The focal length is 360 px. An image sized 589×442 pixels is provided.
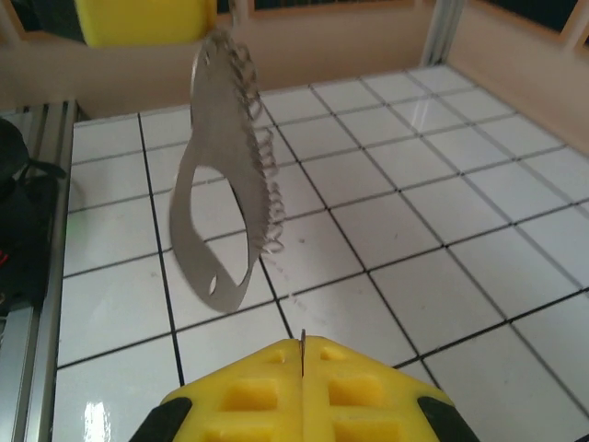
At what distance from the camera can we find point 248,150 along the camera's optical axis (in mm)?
137

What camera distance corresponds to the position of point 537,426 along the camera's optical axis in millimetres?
284

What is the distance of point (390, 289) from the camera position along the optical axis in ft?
1.211

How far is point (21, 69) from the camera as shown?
562mm

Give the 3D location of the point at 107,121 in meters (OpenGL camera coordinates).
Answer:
(-0.298, 0.165, -0.575)

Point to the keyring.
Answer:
[225,184]

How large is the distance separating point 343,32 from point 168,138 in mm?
399

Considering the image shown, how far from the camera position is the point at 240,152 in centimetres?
13.3

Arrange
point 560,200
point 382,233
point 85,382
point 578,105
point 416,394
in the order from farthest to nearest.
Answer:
point 578,105 > point 560,200 > point 382,233 > point 85,382 > point 416,394

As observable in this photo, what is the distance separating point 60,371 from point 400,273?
0.328 metres

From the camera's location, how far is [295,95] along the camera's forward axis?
64.3 cm

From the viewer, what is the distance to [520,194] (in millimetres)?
470

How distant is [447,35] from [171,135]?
1.981ft

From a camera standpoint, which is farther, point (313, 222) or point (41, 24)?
point (313, 222)

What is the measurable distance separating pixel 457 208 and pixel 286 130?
0.274m

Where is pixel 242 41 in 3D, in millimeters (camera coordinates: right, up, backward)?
(-91, 322, -638)

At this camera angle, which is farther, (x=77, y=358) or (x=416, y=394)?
(x=77, y=358)

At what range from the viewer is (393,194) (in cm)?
46.7
